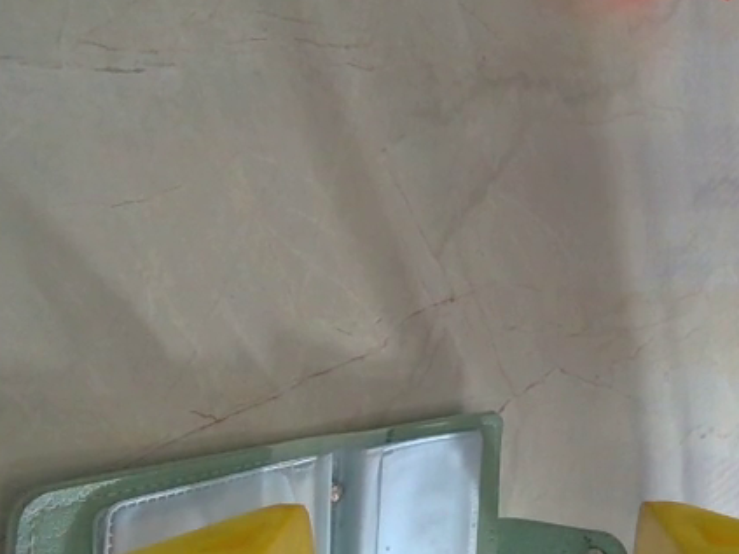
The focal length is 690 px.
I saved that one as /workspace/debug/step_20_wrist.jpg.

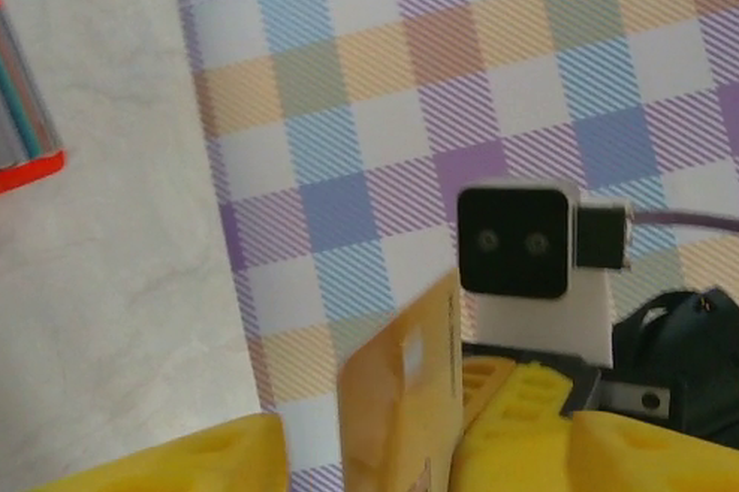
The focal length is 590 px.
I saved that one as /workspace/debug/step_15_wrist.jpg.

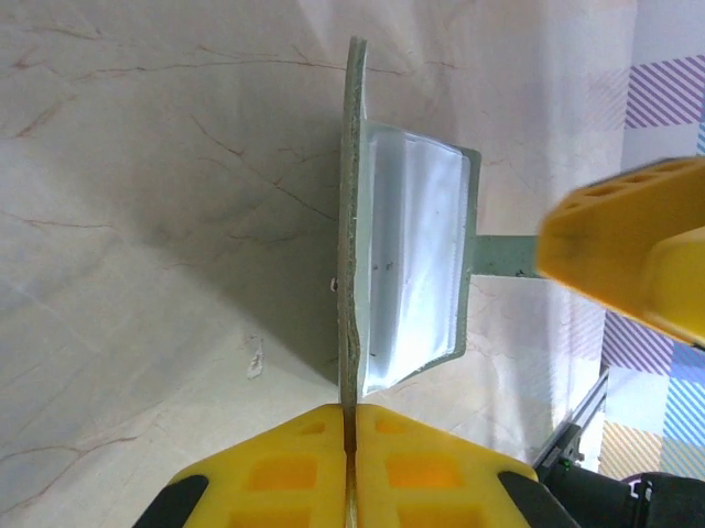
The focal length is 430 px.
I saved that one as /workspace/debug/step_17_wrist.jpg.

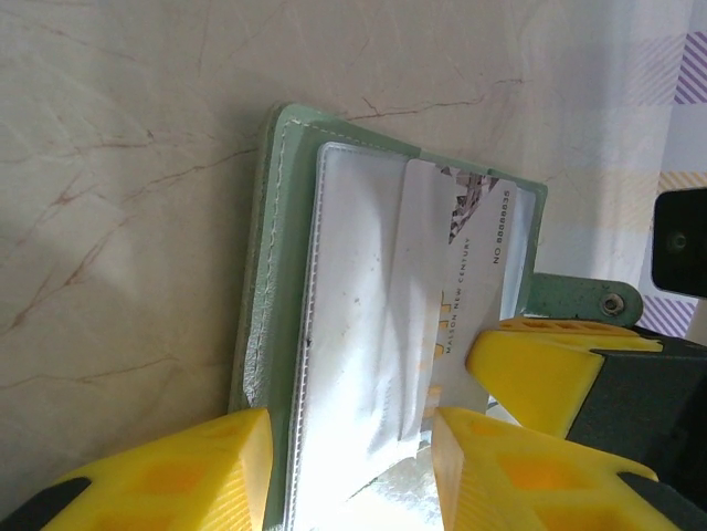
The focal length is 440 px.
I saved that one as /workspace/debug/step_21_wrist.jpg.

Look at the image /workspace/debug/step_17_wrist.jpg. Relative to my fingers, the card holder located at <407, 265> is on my right.
